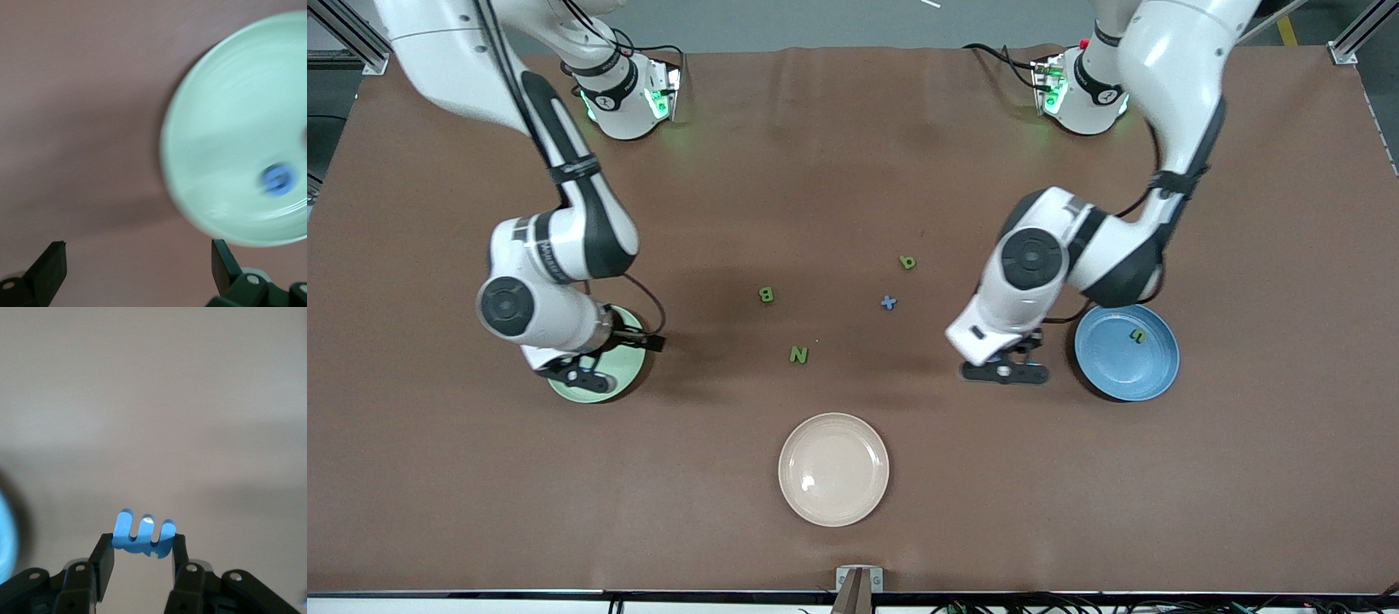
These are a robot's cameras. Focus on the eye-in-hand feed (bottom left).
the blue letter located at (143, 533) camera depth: 15.4 cm
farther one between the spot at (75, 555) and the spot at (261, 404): The spot at (75, 555)
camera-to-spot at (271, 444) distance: 27.4 cm
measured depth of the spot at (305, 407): 26.5 cm
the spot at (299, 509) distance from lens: 27.9 cm
